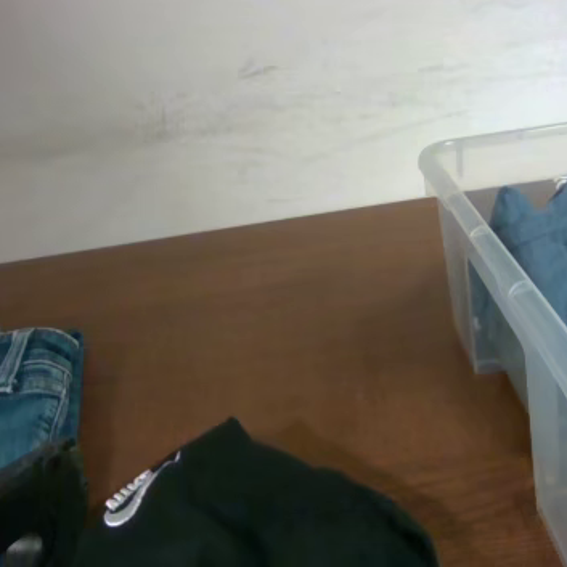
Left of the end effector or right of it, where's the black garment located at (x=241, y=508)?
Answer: left
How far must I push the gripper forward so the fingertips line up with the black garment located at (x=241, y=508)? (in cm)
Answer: 9.7
